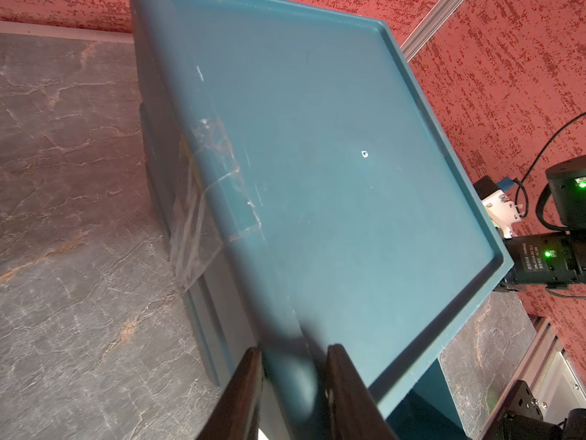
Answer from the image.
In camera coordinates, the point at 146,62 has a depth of 11.2 cm.
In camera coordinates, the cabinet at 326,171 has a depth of 13.0 cm.
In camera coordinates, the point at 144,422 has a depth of 23.4 cm.
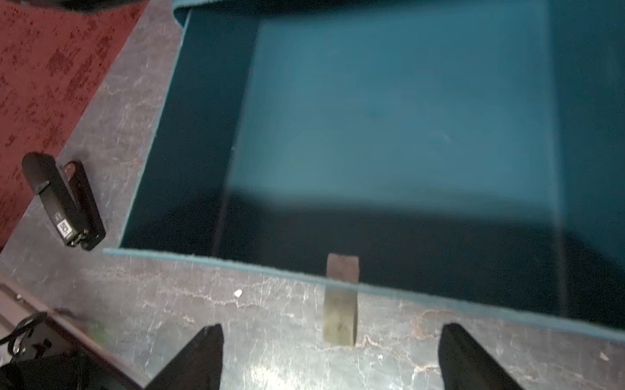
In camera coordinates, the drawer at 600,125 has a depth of 10.4 cm.
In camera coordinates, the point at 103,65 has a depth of 58.8 cm.
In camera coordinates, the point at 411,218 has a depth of 14.5 cm.
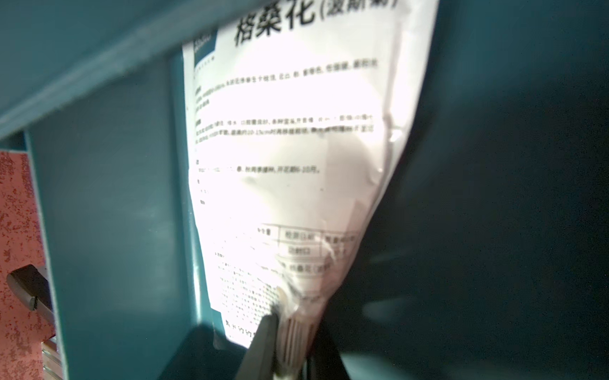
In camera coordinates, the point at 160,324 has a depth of 12.3 cm.
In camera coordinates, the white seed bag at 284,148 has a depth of 8.2 cm.
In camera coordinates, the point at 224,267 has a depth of 11.3 cm.
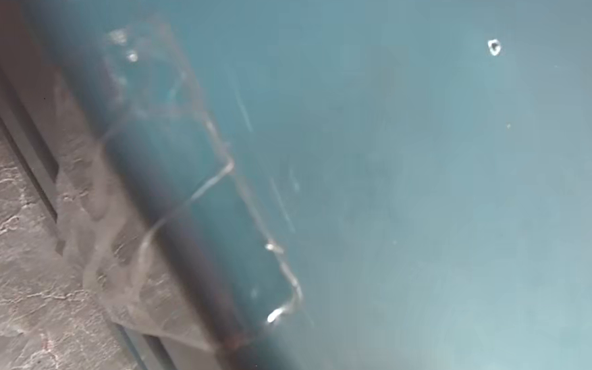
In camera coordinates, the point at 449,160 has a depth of 10.7 cm.
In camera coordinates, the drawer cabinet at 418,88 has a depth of 10.6 cm.
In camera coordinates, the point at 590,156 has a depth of 13.5 cm.
